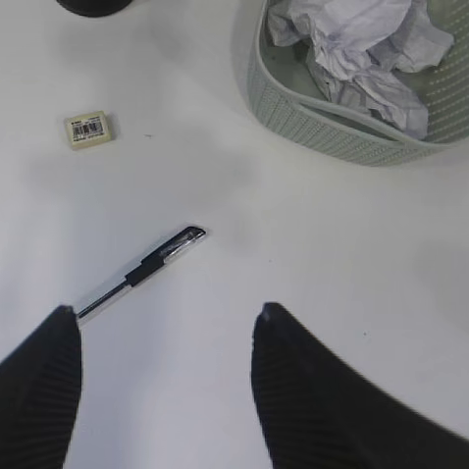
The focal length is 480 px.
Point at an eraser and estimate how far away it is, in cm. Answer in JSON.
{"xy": [86, 130], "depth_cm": 37.2}
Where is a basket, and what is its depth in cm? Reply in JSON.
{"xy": [287, 102], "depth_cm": 30.2}
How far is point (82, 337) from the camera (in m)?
0.350
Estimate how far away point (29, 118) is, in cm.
38.4
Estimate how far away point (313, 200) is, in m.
0.373
